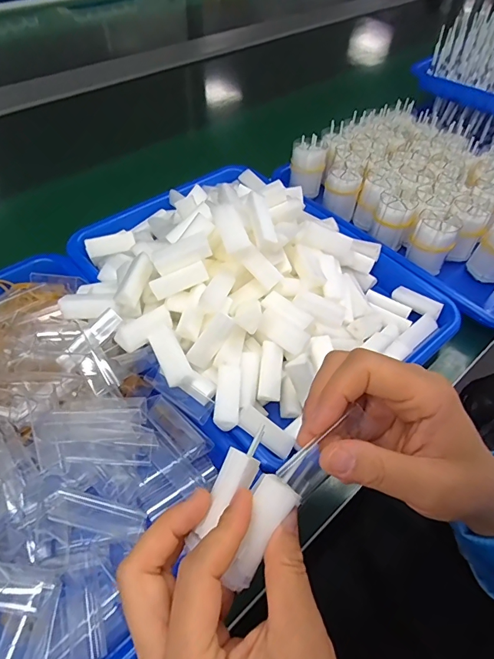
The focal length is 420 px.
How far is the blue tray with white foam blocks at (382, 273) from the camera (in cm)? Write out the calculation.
Edges: (100, 219), (276, 468)
Real size ≈ 27.7 cm
Apparent size = √((276 - 100)² + (468 - 219)²) = 305 px
Distance = focal length × real size / apparent size = 420 × 27.7 / 305 = 38.1 cm
